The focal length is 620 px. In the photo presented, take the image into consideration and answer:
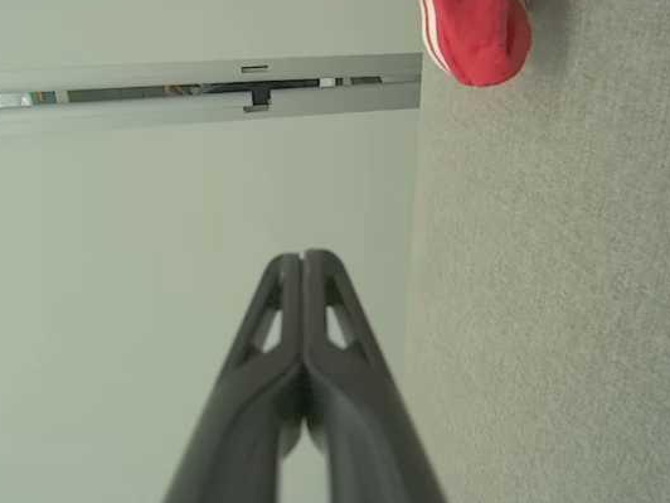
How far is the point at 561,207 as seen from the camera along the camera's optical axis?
0.261 m

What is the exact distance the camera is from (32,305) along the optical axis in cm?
90.2

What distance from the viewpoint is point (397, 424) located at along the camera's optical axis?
72mm

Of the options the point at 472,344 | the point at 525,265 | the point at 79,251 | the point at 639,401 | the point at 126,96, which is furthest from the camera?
the point at 79,251

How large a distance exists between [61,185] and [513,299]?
696 mm

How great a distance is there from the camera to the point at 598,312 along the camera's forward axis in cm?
24.3

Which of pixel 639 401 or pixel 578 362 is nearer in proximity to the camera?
pixel 639 401

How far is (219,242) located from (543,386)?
0.678 meters

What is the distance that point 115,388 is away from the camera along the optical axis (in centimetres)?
100.0

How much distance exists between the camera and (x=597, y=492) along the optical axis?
10.09 inches

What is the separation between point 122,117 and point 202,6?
177 millimetres

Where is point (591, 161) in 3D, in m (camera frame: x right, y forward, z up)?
(0.095, 0.238, 0.033)

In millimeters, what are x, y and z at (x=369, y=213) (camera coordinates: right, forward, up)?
(51, 933, 56)

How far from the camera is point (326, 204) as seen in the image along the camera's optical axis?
0.912 meters

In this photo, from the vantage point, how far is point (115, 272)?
90.0cm

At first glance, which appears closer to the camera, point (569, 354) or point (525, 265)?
point (569, 354)

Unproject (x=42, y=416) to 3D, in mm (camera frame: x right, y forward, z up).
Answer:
(-481, 1001, -273)

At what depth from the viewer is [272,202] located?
2.941 ft

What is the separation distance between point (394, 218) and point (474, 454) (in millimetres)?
586

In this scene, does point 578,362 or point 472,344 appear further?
point 472,344

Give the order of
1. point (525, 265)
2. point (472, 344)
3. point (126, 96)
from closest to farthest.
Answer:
point (525, 265), point (472, 344), point (126, 96)

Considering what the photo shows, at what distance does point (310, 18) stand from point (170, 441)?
72.9 cm

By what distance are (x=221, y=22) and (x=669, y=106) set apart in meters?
0.668
